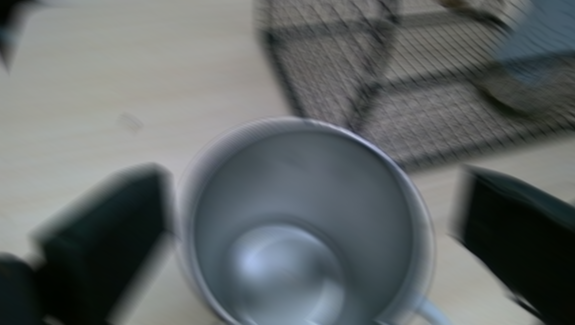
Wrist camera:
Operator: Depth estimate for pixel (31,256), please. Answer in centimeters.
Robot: 18.3cm, roughly.
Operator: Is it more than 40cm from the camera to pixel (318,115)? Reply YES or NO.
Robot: NO.
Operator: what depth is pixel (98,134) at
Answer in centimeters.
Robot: Pixel (98,134) sits about 24.0cm away.
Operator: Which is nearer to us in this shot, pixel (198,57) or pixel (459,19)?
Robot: I'd say pixel (198,57).
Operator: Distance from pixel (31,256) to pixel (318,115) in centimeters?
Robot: Just about 22.9cm.
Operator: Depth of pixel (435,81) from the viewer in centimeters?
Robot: Somewhere near 15.7cm.
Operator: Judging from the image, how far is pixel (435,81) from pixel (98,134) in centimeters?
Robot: 25.0cm
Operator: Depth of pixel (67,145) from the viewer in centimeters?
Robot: Roughly 23.2cm.
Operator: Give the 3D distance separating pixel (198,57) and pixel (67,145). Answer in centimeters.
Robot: It comes to 14.8cm.
